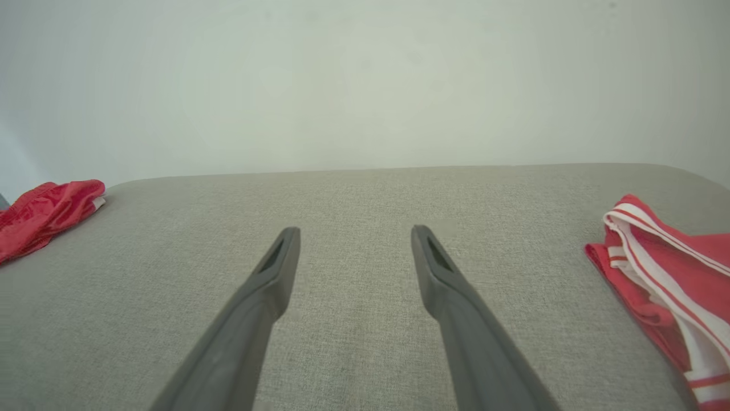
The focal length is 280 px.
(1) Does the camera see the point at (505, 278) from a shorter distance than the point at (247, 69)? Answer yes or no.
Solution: yes
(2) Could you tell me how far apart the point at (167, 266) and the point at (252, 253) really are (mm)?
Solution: 90 millimetres
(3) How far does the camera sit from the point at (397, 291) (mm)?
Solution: 220 millimetres
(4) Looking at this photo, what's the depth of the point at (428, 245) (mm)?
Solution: 95 millimetres
